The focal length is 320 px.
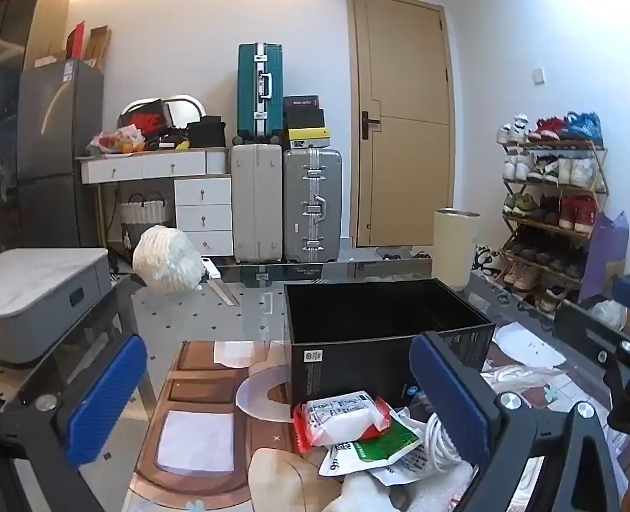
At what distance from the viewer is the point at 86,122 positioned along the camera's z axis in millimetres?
1496

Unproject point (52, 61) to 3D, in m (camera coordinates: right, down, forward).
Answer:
(-1.643, -1.249, 1.188)

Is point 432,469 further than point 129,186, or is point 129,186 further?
point 129,186

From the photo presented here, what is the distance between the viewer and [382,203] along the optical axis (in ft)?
7.71

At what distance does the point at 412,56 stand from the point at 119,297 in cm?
256.1

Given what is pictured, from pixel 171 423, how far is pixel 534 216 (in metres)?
1.76

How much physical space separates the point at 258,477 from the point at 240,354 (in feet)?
0.51

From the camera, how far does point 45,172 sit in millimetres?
1349

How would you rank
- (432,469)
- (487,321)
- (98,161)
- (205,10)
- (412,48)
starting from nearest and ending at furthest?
(432,469) < (487,321) < (98,161) < (205,10) < (412,48)

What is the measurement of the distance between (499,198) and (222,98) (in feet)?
6.76

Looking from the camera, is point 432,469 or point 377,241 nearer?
point 432,469

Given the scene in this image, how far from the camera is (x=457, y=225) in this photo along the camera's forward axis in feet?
1.47

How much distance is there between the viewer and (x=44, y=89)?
1.19 m

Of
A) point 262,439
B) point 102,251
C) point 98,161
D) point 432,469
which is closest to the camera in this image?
point 432,469

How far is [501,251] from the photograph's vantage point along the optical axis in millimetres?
1694

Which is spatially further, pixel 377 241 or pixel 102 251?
pixel 377 241

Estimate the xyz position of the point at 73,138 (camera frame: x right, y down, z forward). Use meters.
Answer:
(-1.405, -0.686, 1.356)

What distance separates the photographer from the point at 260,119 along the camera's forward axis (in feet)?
5.37

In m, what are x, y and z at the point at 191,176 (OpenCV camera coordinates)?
(-0.682, -0.441, 1.624)

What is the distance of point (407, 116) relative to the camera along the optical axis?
218.8 centimetres

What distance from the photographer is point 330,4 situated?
72.21 inches

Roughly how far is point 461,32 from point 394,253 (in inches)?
77.73

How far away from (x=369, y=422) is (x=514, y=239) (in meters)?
1.87
